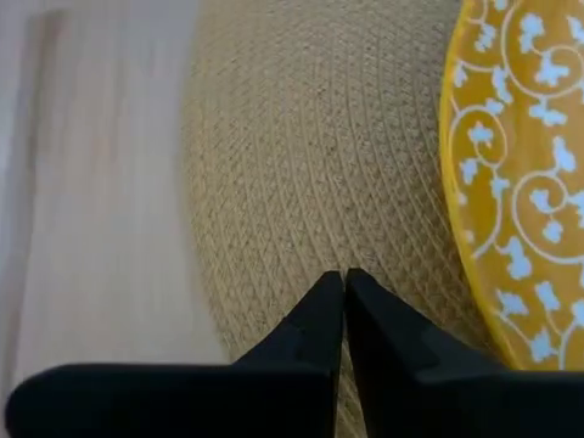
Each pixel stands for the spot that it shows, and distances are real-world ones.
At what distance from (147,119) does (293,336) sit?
0.346ft

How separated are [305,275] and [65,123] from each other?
107mm

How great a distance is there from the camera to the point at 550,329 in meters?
0.094

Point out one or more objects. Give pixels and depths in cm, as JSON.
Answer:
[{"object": "plate", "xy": [580, 183], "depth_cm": 10.2}]

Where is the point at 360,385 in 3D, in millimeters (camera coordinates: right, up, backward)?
(16, -38, -88)

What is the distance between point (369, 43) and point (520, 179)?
65 millimetres

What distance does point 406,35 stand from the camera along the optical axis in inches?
4.97

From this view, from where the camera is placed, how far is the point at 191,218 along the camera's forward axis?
0.126 meters

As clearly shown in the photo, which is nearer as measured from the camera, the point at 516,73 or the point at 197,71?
the point at 516,73

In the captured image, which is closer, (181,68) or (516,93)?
(516,93)

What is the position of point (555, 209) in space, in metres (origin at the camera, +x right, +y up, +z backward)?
(0.070, 0.002, -0.100)

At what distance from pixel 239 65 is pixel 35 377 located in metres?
0.122

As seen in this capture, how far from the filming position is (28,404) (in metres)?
0.036

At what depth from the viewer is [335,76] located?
0.420ft

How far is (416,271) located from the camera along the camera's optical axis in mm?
108

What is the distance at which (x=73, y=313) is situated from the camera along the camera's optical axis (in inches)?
5.00

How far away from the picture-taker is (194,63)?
0.142 meters
